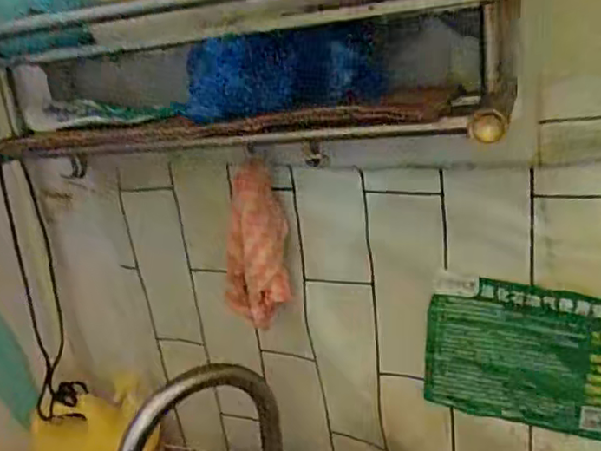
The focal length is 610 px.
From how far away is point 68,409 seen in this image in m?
0.742

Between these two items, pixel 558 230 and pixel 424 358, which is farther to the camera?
pixel 424 358

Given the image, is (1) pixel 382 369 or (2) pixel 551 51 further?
(1) pixel 382 369

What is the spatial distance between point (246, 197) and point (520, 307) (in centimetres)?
27.3

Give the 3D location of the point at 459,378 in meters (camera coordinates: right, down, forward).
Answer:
(0.155, 0.150, 0.593)

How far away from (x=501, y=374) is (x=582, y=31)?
313mm

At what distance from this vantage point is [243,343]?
0.738 meters

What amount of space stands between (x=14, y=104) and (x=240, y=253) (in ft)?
0.917

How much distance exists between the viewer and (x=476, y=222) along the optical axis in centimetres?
54.2

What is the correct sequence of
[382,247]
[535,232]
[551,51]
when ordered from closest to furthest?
[551,51], [535,232], [382,247]

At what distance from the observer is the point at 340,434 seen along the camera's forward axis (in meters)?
0.691

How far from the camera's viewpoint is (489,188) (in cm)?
52.5

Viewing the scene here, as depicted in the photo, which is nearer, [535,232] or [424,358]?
[535,232]

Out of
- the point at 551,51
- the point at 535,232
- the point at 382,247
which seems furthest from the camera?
the point at 382,247

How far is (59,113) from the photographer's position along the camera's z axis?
0.629 meters

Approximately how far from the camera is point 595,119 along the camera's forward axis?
475 millimetres

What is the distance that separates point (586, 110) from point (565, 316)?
0.592 ft

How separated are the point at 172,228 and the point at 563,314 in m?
0.427

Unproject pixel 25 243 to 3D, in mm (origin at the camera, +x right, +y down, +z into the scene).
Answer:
(-325, 21, 715)

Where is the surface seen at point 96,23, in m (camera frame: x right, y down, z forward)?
(-0.171, -0.169, 0.508)

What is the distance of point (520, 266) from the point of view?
21.16 inches

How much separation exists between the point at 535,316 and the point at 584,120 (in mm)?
179

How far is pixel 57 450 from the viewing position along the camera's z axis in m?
0.733
